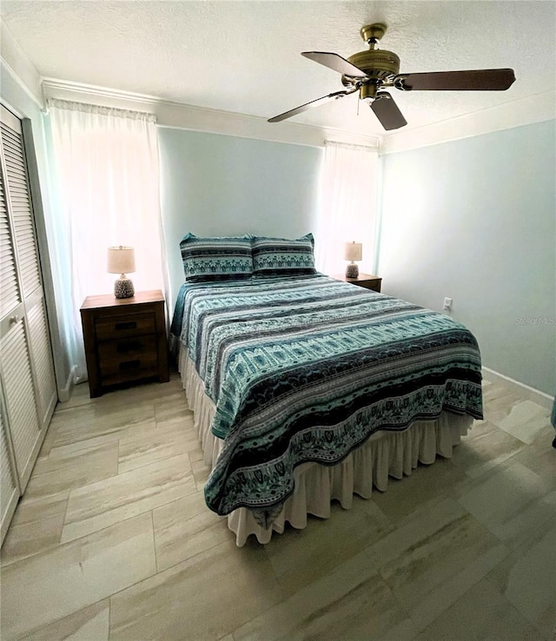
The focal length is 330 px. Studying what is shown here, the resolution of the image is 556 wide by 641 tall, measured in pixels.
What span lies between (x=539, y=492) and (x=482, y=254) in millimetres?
1934

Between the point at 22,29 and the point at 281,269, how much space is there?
220 cm

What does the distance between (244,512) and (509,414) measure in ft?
6.95

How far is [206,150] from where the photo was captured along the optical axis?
118 inches

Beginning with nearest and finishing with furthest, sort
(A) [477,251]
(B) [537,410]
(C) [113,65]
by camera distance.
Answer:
(C) [113,65] → (B) [537,410] → (A) [477,251]

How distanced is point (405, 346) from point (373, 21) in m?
1.57

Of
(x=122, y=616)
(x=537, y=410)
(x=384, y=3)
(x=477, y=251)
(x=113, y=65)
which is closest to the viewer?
(x=122, y=616)

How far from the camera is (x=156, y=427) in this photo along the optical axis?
7.31 feet

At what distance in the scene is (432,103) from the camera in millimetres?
2648

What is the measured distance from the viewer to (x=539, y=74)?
2.11 metres

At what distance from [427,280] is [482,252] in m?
0.63

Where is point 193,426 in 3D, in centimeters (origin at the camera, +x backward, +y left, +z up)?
(-225, 58, -73)

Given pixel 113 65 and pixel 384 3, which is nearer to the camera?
pixel 384 3

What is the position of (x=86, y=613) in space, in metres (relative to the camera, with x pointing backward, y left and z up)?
(-1.18, 0.69, -1.06)

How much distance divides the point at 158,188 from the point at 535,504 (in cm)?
334

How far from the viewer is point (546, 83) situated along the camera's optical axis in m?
2.26

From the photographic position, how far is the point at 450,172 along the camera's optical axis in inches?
122

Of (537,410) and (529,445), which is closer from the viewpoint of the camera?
(529,445)

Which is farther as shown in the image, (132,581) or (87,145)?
(87,145)

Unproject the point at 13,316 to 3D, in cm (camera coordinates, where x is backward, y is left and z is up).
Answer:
(-170, 137, 2)

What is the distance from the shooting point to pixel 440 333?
1823 mm

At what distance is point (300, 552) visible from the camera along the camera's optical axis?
1.42 m

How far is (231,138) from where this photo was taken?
3.08 meters
